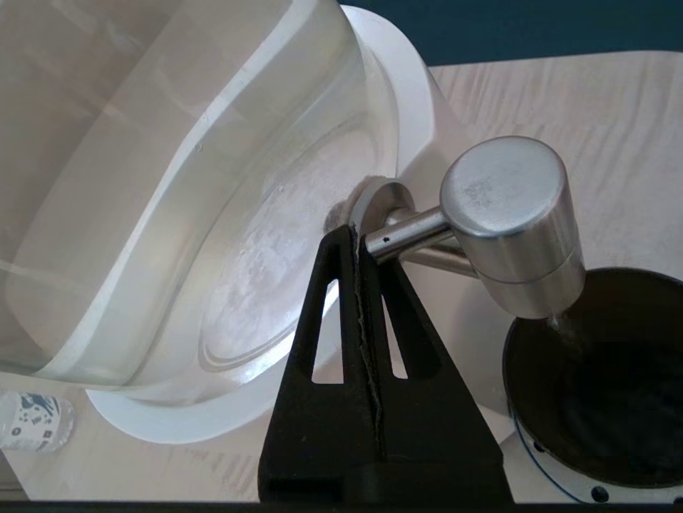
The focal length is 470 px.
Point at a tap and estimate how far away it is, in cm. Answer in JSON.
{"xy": [512, 212], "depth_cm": 8.8}
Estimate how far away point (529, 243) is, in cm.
9.0
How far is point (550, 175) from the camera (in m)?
0.088
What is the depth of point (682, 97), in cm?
34.1
